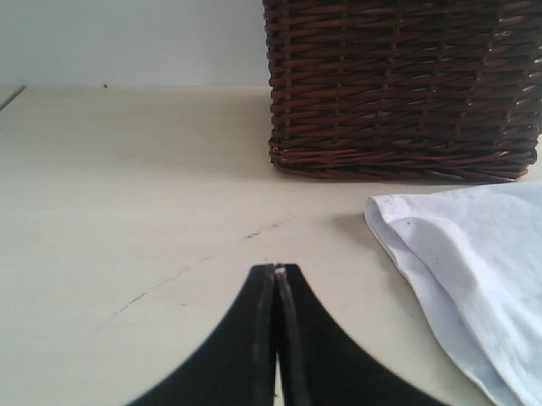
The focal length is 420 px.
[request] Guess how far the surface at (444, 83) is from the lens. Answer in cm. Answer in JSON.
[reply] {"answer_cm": 38.7}
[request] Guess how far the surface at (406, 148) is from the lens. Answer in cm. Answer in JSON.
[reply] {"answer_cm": 43.1}
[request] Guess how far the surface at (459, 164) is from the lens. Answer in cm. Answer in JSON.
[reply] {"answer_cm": 43.9}
